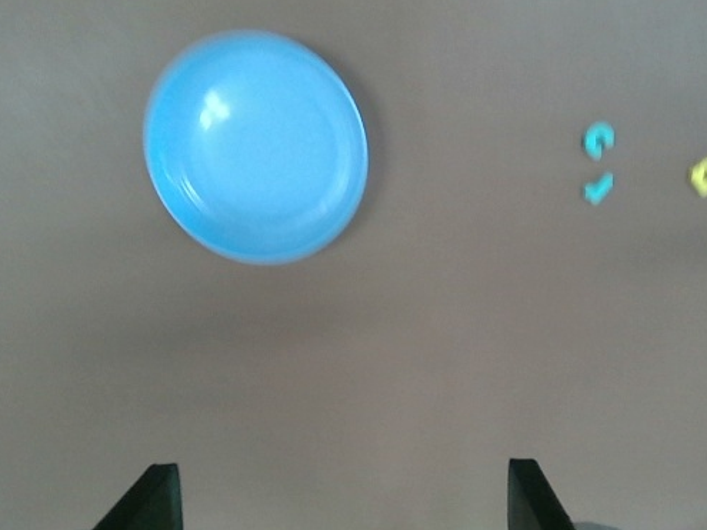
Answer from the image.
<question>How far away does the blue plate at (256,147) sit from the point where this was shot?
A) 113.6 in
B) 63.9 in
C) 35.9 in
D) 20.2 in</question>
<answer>D) 20.2 in</answer>
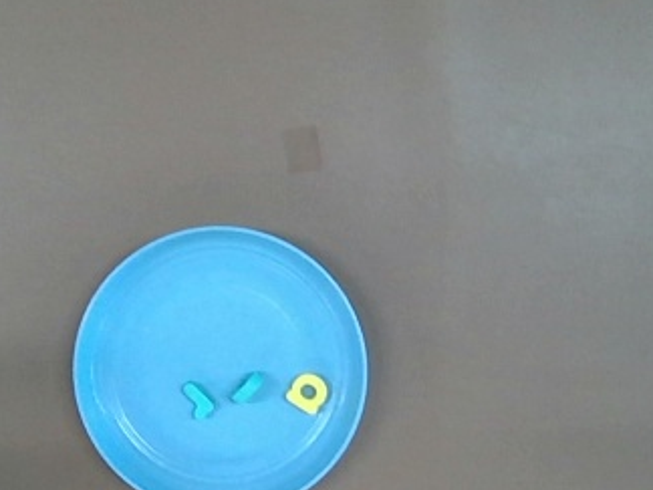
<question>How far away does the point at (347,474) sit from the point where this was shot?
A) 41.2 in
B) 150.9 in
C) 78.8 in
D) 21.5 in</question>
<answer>D) 21.5 in</answer>
